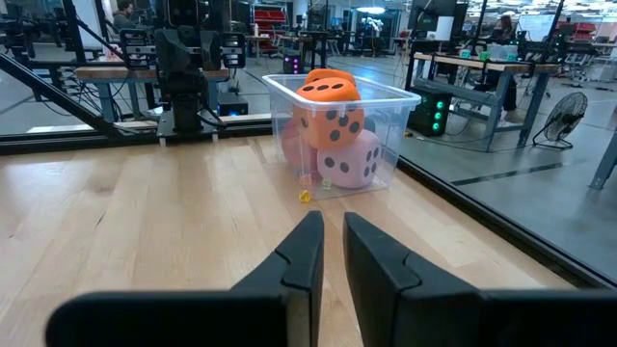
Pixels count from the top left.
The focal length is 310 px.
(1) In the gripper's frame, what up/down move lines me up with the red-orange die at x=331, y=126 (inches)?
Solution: Move the gripper 1.3 in down.
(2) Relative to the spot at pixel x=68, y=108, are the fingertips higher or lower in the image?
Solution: In the image, the fingertips appear lower than the spot at pixel x=68, y=108.
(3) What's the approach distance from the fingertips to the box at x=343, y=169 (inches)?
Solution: 13.6 in more.
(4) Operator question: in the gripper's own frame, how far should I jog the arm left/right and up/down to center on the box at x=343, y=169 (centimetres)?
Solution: Go 4.3 cm right and 10.5 cm down.
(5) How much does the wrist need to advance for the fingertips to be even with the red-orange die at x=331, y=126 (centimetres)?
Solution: Around 31.5 cm forward.
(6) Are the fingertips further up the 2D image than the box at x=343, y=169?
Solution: No.
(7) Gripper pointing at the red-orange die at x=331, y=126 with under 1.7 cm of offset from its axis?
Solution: No
